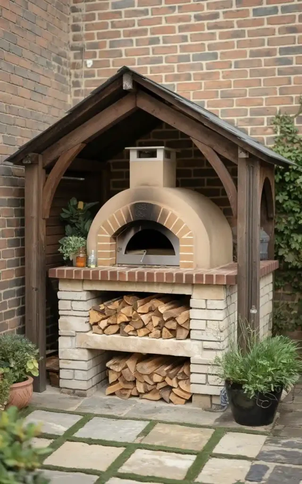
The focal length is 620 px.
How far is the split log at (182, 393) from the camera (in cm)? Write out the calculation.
Edge pixels: (172, 389), (190, 397)
Actual span ≈ 18.7 cm
Span in pixels = sqrt((190 - 172)^2 + (397 - 389)^2) = 20 px
Distance = focal length * actual span / span in pixels = 620 * 18.7 / 20 = 579.7 cm
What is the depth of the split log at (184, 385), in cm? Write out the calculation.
Edge pixels: (188, 378), (188, 392)
Actual span ≈ 13.4 cm
Span in pixels = 392 - 378 = 14 px
Distance = focal length * actual span / span in pixels = 620 * 13.4 / 14 = 593.4 cm
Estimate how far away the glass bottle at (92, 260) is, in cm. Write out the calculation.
Edge pixels: (92, 250), (92, 268)
Actual span ≈ 17.6 cm
Span in pixels = 268 - 250 = 18 px
Distance = focal length * actual span / span in pixels = 620 * 17.6 / 18 = 606.2 cm
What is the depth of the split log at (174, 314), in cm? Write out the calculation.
Edge pixels: (162, 316), (189, 309)
Actual span ≈ 25.2 cm
Span in pixels = sqrt((189 - 162)^2 + (316 - 309)^2) = 28 px
Distance = focal length * actual span / span in pixels = 620 * 25.2 / 28 = 558.0 cm
